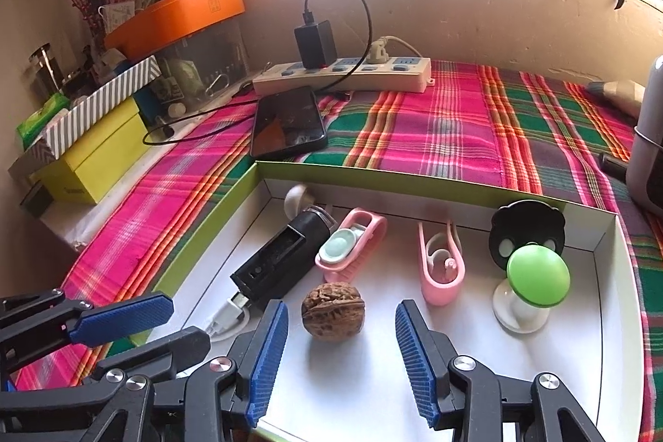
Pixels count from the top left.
What would you say the width of the brown wrinkled walnut at [332, 310] is? Use centimetres. Answer in JSON.
=> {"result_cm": 2.9}
Camera-to-pink silicone holder at [439, 269] range? Use centimetres. Answer in JSON.
=> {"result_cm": 14.4}
Compute the norm of the vector from the brown wrinkled walnut at [332, 310] to the pink silicone holder at [439, 269]. Use centimetres. Answer in JSON.
=> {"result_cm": 5.8}
